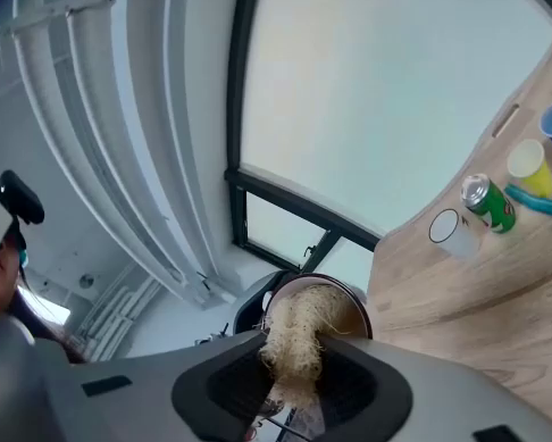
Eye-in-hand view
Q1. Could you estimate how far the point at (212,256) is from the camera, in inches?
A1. About 70.4 in.

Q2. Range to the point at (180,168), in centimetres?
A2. About 100.3 cm.

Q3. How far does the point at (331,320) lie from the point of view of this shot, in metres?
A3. About 0.097 m.

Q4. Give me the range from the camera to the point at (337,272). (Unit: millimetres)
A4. About 1464 mm.

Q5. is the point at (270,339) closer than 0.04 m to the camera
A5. No.

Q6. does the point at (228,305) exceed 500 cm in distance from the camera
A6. No.

